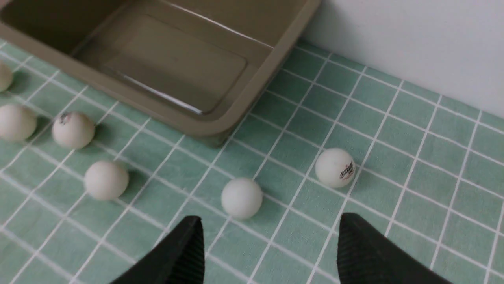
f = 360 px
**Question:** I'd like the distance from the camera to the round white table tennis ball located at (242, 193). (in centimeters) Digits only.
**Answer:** 33.2

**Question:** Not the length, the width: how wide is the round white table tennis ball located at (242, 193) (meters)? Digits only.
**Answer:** 0.039

